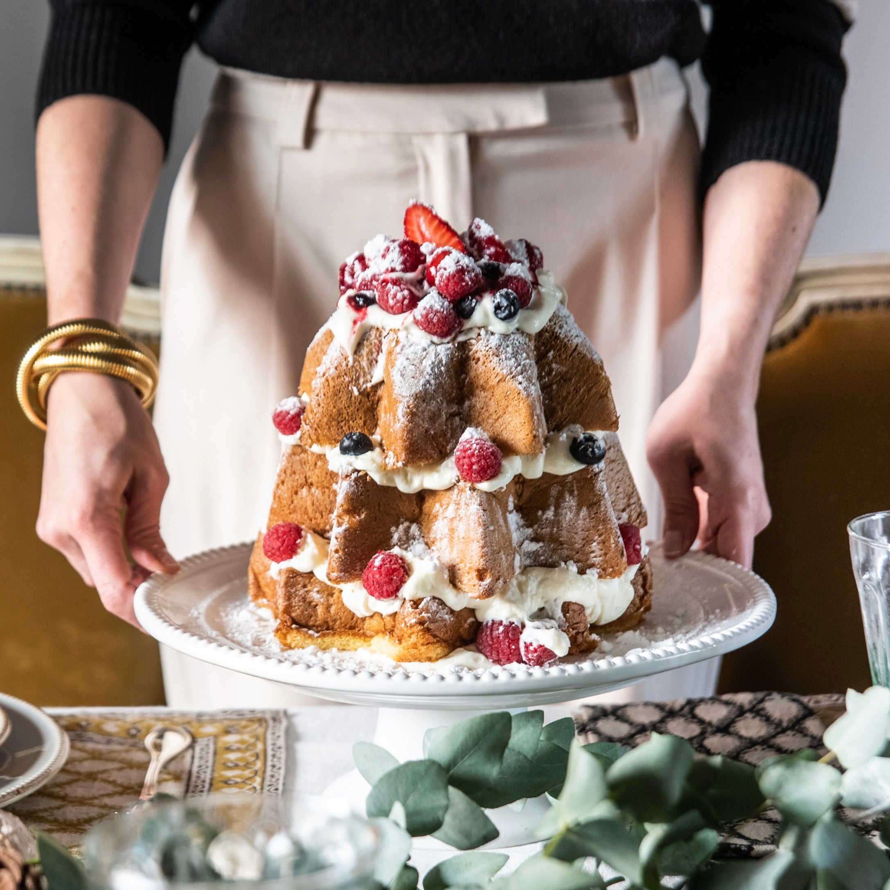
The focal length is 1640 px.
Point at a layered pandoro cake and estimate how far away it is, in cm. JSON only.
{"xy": [452, 467], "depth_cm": 82.8}
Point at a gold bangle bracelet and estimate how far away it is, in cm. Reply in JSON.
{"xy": [83, 358], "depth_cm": 95.0}
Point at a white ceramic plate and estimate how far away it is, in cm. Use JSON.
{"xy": [656, 646], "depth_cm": 81.9}
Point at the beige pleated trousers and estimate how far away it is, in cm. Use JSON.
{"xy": [359, 189], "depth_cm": 110.1}
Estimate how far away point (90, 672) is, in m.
1.508
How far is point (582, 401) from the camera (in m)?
0.858
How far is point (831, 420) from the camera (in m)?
1.421
